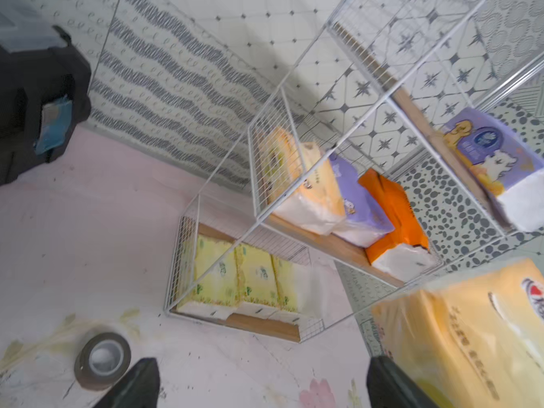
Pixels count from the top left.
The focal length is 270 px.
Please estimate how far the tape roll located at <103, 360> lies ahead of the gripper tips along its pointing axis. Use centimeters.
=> 15.9 cm.
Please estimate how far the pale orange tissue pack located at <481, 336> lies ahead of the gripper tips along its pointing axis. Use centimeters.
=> 2.6 cm.
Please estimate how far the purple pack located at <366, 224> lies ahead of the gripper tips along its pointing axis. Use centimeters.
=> 27.4 cm.
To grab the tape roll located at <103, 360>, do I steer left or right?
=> Left.
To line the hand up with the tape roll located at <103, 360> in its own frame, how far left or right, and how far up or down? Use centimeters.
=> Left: 19.4 cm, then down: 20.4 cm.
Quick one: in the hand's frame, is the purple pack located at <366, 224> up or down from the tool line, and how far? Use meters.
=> Down: 0.089 m.
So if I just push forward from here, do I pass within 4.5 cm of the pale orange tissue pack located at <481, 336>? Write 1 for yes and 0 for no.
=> 0
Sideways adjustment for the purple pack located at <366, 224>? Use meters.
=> Right: 0.144 m.
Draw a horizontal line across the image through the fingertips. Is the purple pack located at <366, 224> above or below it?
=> Above.
